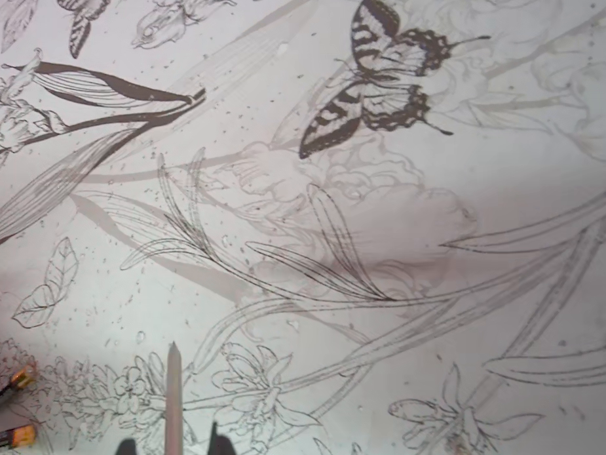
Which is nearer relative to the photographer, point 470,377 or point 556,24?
point 470,377

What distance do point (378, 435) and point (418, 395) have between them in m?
0.021

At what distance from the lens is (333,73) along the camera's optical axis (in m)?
0.246

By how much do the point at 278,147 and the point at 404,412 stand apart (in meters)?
0.128

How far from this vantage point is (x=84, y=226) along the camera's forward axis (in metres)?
0.269

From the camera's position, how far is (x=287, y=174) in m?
0.236

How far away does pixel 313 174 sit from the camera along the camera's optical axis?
23.3 centimetres

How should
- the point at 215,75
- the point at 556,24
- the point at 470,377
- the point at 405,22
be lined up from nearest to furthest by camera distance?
the point at 470,377 < the point at 556,24 < the point at 405,22 < the point at 215,75

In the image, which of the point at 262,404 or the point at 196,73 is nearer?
the point at 262,404

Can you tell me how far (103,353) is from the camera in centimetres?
23.7

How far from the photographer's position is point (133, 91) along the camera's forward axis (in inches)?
11.46

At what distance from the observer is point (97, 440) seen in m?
0.223

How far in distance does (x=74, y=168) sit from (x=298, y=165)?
0.167m

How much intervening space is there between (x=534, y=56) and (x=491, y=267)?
8.7 cm

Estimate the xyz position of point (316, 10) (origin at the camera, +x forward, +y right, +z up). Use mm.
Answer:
(262, 5, 116)

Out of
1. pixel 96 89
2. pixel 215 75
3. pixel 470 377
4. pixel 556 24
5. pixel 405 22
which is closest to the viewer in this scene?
pixel 470 377

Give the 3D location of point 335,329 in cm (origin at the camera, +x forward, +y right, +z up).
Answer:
(20.8, 1.2, -4.2)

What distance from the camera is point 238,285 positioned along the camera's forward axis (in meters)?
0.226

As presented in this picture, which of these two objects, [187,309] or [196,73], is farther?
[196,73]

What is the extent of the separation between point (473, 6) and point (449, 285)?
0.124 meters

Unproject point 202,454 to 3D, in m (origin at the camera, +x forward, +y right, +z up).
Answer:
(0.207, -0.048, -0.100)

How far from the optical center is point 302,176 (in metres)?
0.234

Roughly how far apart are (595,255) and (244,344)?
136 millimetres
